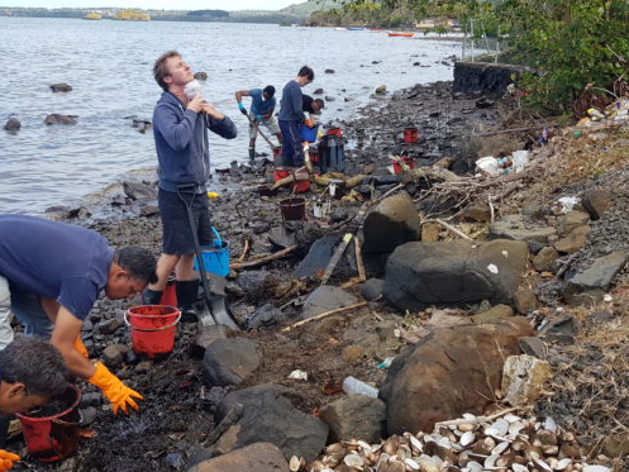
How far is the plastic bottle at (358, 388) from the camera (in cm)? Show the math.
Edges: (341, 384), (378, 389)
True size ≈ 22.3 cm
Size in the image = √((378 - 341)² + (389 - 384)²) = 37 px
Focal length ≈ 670 px
Depth = focal length × true size / size in the image = 670 × 22.3 / 37 = 403.8 cm
